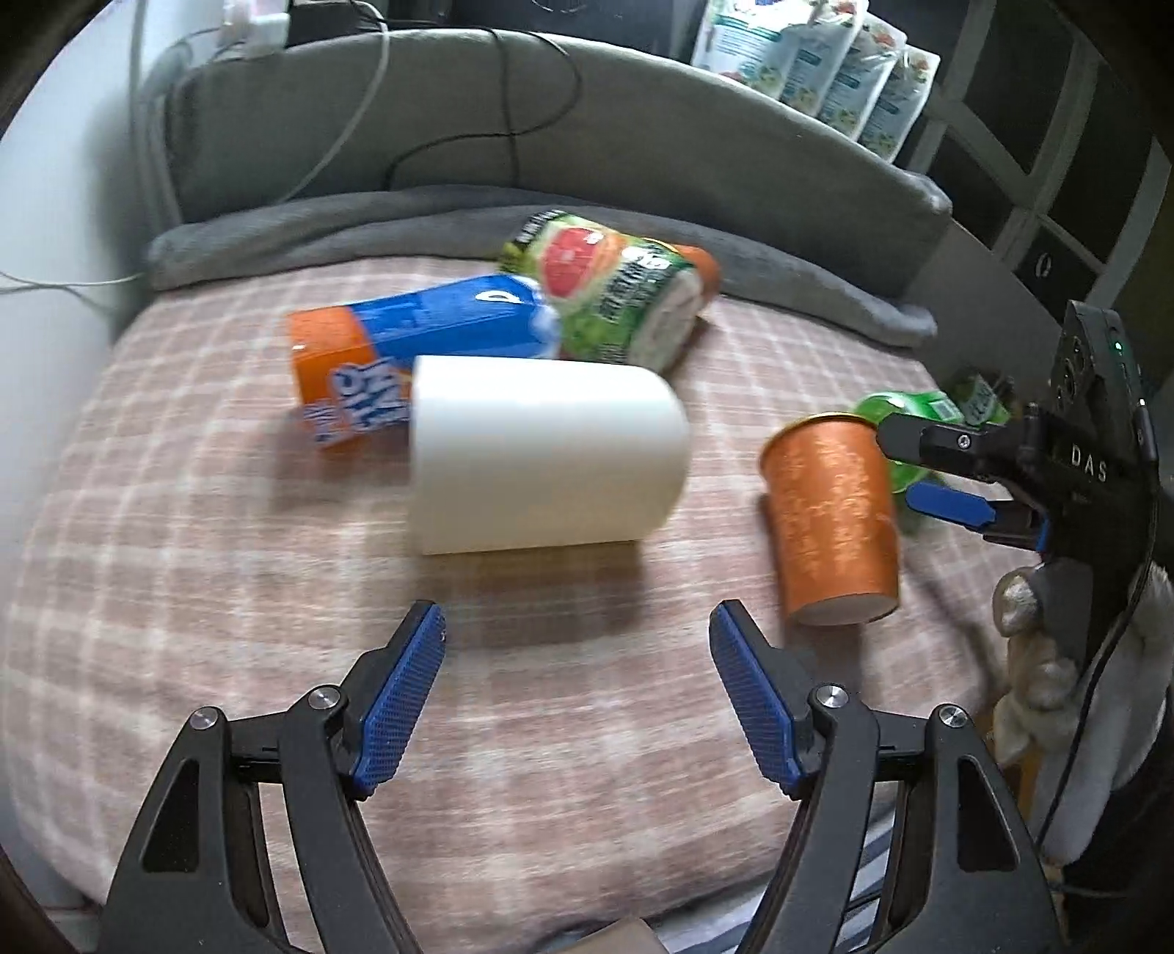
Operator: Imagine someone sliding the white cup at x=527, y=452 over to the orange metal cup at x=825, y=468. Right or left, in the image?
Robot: right
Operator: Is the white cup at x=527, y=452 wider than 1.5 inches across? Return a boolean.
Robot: true
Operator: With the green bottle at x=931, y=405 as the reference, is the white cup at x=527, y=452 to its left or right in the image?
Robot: left
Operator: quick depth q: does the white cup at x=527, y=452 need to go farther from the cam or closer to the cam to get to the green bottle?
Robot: farther
